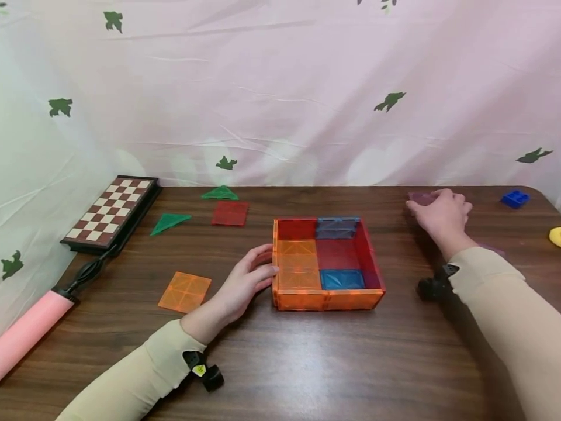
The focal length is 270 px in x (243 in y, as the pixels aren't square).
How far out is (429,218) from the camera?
1.660ft

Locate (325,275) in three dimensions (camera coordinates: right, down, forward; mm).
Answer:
(81, 132, 506)

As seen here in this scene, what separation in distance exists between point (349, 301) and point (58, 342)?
1.583 ft

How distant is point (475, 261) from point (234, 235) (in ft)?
1.33

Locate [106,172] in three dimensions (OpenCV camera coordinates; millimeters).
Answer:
(-419, -101, 607)

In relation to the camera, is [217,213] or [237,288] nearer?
[237,288]

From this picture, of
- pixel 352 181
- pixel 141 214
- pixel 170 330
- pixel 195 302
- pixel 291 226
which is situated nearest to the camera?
pixel 170 330

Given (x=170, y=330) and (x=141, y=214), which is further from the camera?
(x=141, y=214)

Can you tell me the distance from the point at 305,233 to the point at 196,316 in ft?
0.87

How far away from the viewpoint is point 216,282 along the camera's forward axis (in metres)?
0.49

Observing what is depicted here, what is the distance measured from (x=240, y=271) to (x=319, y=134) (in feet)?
1.11

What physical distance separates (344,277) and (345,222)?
11.1 centimetres

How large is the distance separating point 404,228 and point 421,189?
147mm

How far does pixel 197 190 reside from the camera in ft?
2.23

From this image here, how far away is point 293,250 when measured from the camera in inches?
21.30

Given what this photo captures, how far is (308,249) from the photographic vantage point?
541 mm

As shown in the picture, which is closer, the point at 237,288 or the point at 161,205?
the point at 237,288

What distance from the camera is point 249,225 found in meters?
0.59

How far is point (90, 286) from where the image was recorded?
0.49 meters

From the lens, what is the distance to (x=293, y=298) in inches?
16.50

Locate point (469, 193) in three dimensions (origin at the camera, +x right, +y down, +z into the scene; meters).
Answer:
(0.415, -0.042, 0.647)

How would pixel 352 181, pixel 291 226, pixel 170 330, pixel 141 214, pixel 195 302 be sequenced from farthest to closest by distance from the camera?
pixel 352 181 > pixel 141 214 > pixel 291 226 > pixel 195 302 > pixel 170 330

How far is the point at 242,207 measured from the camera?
63.1cm
